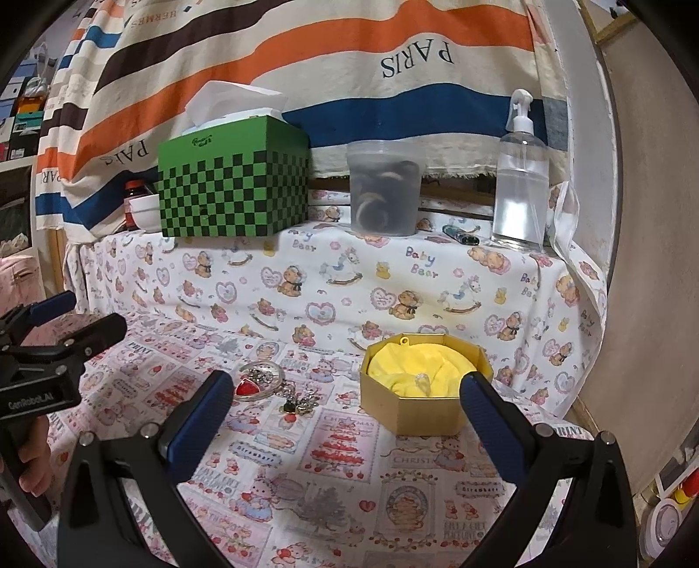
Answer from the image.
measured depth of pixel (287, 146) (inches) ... 10.8
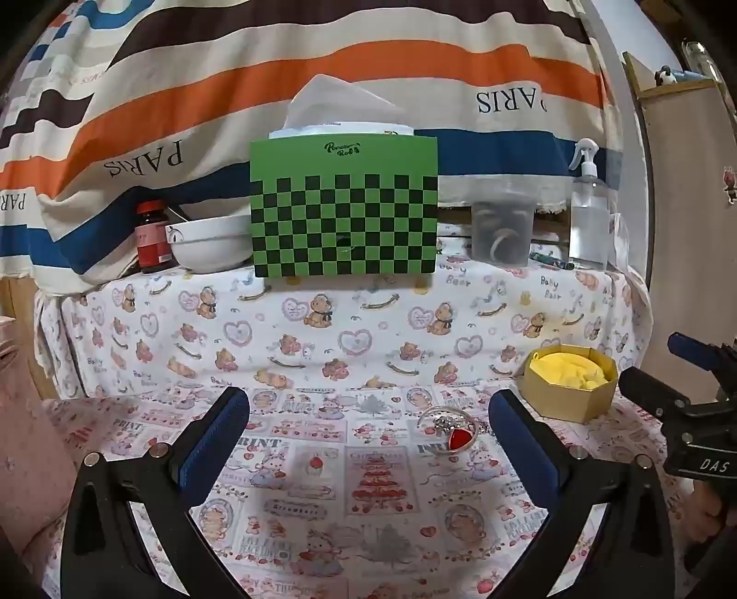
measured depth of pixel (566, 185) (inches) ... 12.4
